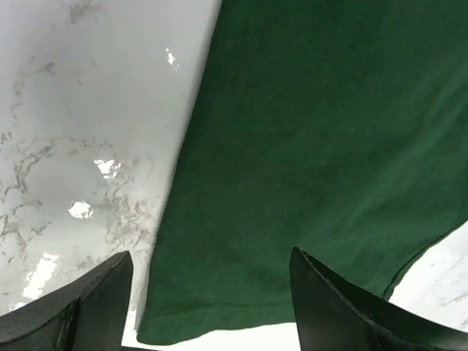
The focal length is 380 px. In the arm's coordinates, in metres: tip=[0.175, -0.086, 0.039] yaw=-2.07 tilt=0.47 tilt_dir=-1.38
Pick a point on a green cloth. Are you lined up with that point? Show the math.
Green cloth: pixel (353, 129)
Going straight down, the gripper lands at: (183, 215)
Offset right in the image ≈ 0.084 m
Offset up in the image ≈ 0.031 m
Image right, in the arm's axes = (cos(yaw), sin(yaw)) = (cos(-2.07), sin(-2.07)) = (-0.479, -0.878)
Image up, in the arm's axes = (-sin(yaw), cos(yaw)) = (0.878, -0.479)
Move = offset right × image right + offset up × image up = 0.084 × (-0.479, -0.878) + 0.031 × (0.878, -0.479) = (-0.013, -0.089) m
New position = tip + move = (0.175, -0.086) + (-0.013, -0.089) = (0.162, -0.175) m
Length of the move = √((-0.013)² + (-0.089)²) = 0.090 m
Lined up (within 0.02 m)? 0.090 ≥ 0.02, so no
